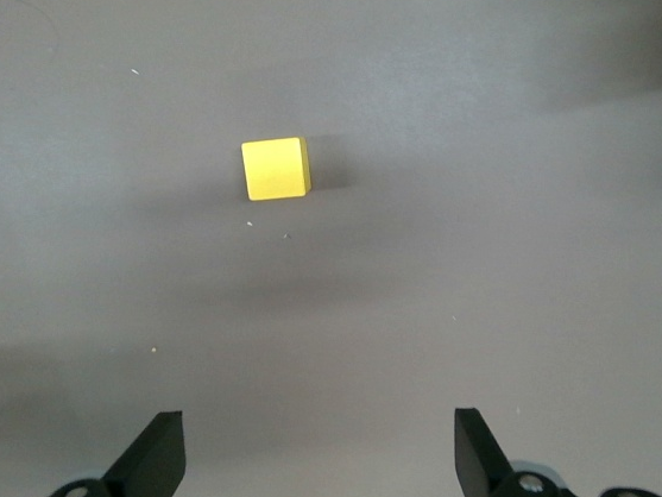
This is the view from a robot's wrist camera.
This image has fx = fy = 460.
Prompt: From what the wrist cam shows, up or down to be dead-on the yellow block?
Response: up

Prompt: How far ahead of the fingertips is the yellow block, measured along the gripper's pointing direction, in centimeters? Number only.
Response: 23.8

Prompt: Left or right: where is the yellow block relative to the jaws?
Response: left

